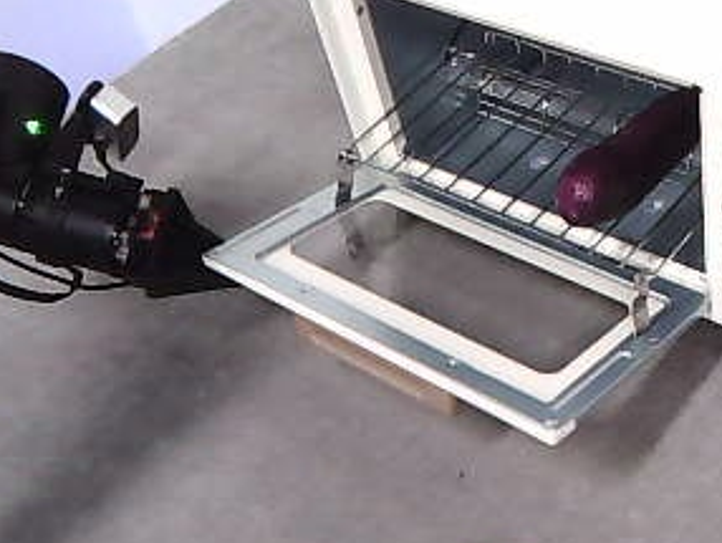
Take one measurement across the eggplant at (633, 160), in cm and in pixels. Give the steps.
Physical size ≈ 3.8 cm
Endpoints: (614, 134), (653, 186)
Size in the image = √((653 − 614)² + (186 − 134)²) = 65 px
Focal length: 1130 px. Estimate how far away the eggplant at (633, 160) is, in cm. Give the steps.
Distance = focal length × physical size / size in the image = 1130 × 3.8 / 65 = 66.1 cm
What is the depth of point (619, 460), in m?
0.674
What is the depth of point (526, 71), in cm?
79.1
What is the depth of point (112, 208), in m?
0.696
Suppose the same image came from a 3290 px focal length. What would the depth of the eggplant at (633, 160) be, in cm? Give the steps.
Distance = focal length × physical size / size in the image = 3290 × 3.8 / 65 = 192.3 cm
